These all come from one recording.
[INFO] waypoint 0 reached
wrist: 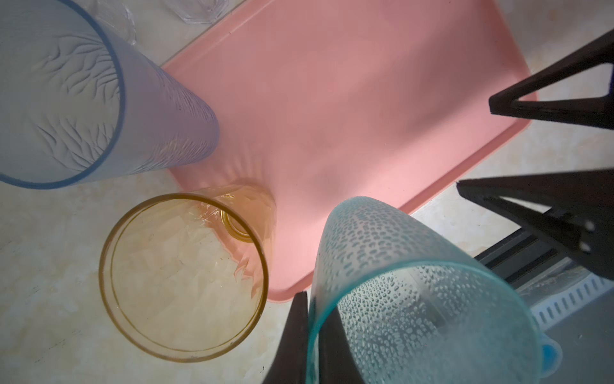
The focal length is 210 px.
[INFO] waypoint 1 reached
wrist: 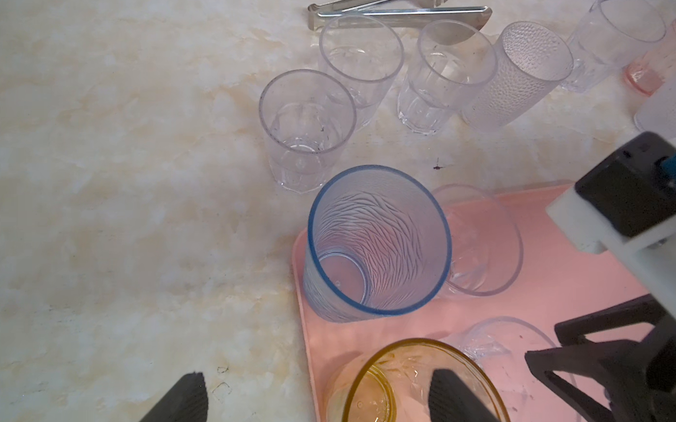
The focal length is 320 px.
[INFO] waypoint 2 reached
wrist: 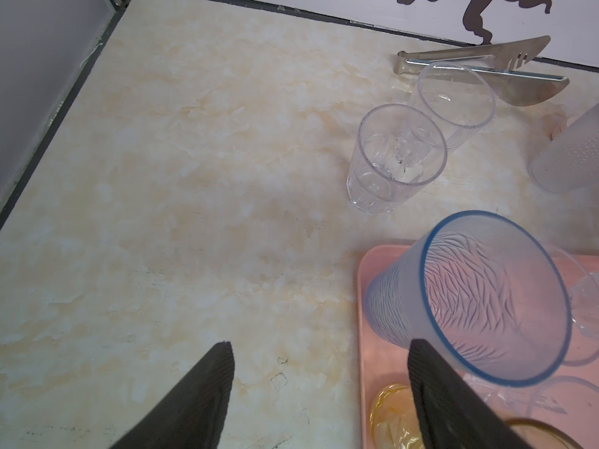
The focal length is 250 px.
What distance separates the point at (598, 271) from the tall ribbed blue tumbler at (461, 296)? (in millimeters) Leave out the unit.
221
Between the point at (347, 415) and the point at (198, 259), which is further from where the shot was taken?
point at (198, 259)
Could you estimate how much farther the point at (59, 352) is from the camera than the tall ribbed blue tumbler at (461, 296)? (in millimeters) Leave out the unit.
40
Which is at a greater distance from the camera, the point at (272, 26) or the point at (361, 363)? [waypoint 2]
point at (272, 26)
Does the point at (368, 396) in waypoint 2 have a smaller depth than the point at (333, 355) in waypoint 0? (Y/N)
N
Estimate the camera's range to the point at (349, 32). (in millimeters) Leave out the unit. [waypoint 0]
232
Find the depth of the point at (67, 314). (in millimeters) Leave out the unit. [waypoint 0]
250
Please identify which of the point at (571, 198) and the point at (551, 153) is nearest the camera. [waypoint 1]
point at (571, 198)
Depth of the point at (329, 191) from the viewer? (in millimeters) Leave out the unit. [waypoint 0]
248
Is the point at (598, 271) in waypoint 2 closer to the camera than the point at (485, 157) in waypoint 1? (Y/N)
Y
